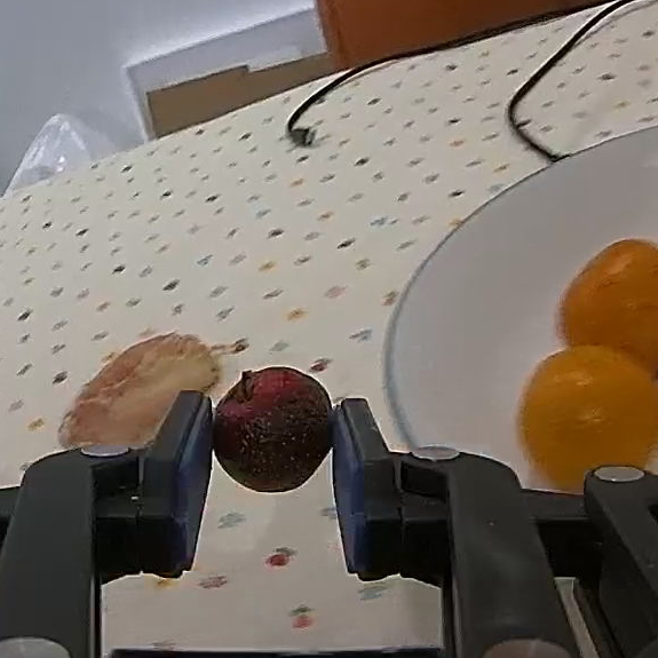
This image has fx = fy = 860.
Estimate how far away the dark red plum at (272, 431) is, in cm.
14.3
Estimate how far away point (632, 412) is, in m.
0.19
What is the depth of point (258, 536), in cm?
24.5
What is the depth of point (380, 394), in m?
0.28
